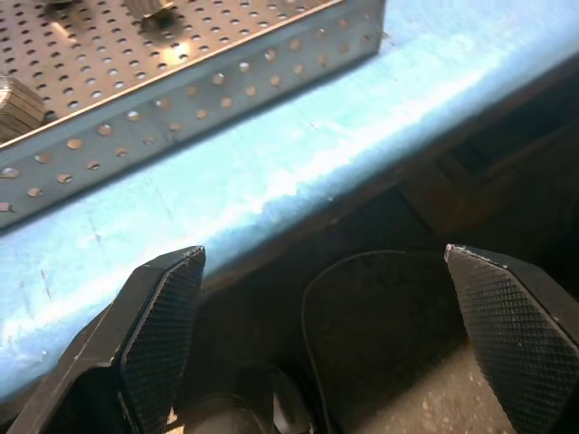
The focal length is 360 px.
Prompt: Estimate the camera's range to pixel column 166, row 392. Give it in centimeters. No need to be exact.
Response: 8 centimeters

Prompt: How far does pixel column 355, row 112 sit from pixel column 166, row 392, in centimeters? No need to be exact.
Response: 18 centimeters

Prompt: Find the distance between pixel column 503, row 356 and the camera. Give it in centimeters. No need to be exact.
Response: 8 centimeters

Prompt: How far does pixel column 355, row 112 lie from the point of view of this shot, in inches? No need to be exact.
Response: 8 inches

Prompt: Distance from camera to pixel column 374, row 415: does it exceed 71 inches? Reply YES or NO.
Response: NO

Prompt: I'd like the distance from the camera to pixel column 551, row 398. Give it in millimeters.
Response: 64 millimeters

